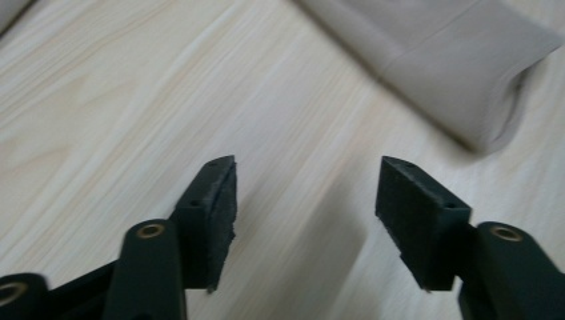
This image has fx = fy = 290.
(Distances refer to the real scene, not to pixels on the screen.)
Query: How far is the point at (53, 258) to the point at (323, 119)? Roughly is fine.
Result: 12 centimetres
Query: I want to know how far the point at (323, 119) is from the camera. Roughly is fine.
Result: 14 centimetres
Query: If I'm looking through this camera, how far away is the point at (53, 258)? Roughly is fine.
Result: 11 centimetres
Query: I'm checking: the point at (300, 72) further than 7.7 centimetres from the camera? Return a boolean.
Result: true
